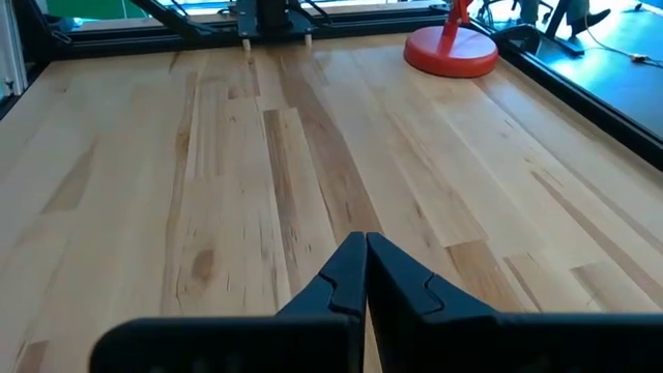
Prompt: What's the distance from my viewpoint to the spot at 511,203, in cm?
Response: I'd estimate 32.5 centimeters.

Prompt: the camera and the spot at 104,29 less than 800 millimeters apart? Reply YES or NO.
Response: YES

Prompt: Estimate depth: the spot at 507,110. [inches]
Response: Estimated at 17.5 inches.

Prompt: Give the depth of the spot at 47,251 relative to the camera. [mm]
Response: About 276 millimeters.

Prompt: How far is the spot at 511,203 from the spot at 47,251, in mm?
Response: 415 millimeters or so.

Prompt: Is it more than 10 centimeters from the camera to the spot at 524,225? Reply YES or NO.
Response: YES

